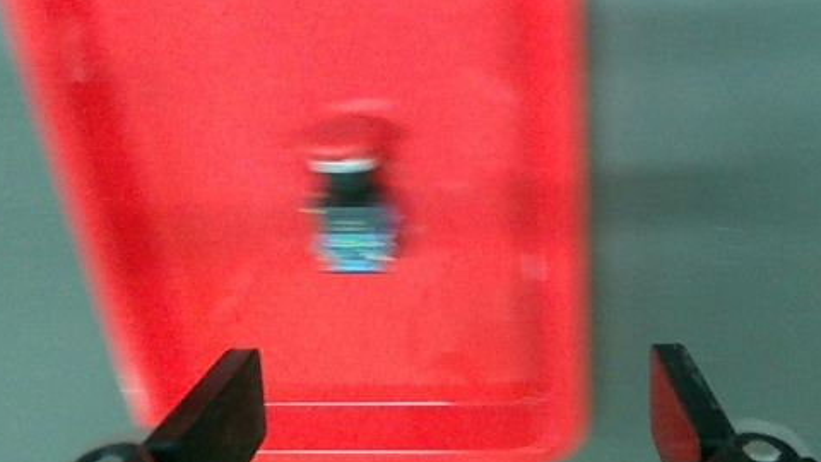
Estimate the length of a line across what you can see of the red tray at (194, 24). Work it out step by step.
Physical span ≈ 27.1 cm
Edge pixels: (62, 188), (582, 162)
Span in the image = √((582 − 62)² + (188 − 162)²) = 521 px
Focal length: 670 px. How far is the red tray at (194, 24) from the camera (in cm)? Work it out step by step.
Distance = focal length × physical span ÷ span in the image = 670 × 27.1 ÷ 521 = 34.9 cm
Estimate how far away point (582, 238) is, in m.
0.37
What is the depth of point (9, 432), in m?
0.45
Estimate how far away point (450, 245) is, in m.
0.37
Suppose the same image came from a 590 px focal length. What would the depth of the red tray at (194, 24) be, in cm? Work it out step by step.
Distance = focal length × physical span ÷ span in the image = 590 × 27.1 ÷ 521 = 30.7 cm
